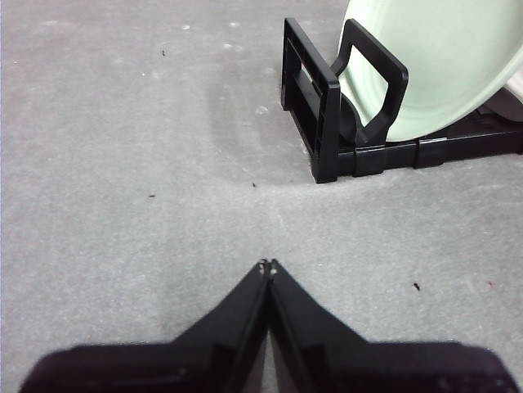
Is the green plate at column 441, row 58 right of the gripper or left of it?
right
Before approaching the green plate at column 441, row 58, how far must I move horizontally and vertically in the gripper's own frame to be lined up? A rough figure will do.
5 in to the right / 3 in up
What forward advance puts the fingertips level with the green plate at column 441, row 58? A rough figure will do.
7 in
